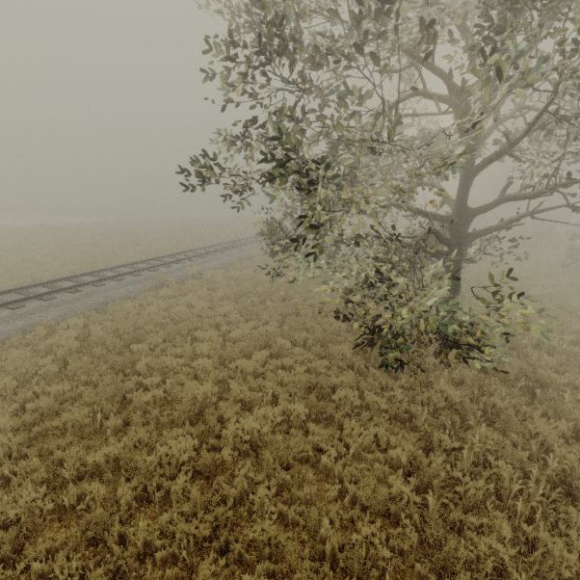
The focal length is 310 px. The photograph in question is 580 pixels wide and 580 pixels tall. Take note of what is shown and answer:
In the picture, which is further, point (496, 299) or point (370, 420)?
point (370, 420)

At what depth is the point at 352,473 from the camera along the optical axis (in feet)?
18.8

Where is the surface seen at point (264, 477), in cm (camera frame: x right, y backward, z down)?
(-47, -556, 338)

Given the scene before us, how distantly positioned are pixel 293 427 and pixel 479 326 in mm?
4300

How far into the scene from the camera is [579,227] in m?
33.8

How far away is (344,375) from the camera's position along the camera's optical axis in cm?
849

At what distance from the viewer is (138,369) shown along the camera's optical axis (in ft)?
26.2

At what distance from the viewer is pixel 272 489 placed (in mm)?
5002

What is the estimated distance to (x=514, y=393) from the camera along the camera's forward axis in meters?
7.84

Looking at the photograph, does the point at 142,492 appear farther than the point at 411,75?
No

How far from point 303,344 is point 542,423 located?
641cm

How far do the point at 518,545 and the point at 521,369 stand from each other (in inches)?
223

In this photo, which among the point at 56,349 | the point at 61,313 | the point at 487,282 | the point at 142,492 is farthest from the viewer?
the point at 487,282

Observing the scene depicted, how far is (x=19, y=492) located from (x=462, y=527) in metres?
6.98

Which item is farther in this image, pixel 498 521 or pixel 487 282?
pixel 487 282

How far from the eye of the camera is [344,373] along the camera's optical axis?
8708mm

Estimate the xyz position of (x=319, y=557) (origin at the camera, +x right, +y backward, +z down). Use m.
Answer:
(0.42, -4.49, 3.88)

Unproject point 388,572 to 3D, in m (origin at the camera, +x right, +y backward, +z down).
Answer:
(1.38, -4.35, 3.96)

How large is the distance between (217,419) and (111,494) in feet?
6.86

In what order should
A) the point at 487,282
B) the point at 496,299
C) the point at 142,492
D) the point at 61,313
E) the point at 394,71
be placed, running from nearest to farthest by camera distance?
1. the point at 142,492
2. the point at 496,299
3. the point at 394,71
4. the point at 61,313
5. the point at 487,282

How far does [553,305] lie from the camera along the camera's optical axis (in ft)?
47.6

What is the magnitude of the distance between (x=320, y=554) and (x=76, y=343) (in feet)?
27.5

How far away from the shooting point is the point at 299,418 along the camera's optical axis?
6.86 m
